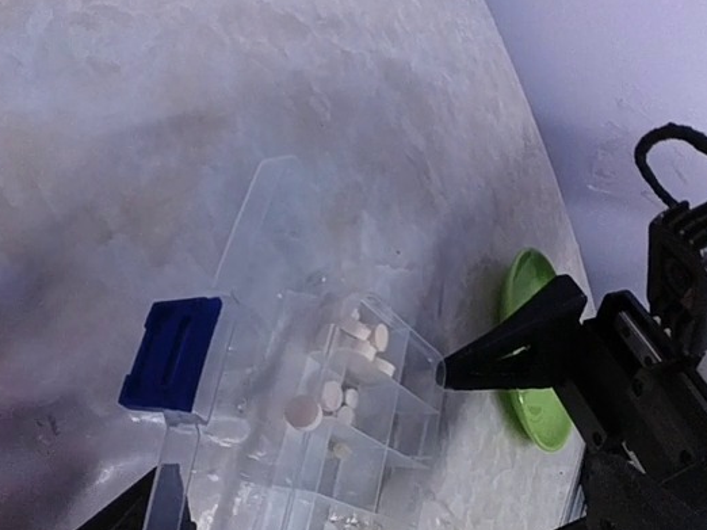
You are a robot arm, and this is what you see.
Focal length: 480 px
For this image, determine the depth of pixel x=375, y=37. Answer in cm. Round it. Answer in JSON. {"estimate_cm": 26}
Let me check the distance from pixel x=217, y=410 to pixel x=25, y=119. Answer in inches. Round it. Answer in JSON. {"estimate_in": 4}
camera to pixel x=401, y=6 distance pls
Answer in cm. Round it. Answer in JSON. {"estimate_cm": 30}
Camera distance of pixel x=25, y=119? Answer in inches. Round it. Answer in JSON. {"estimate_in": 4}
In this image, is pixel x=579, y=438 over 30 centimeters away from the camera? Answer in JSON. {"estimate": true}
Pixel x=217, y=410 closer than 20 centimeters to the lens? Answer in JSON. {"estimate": true}
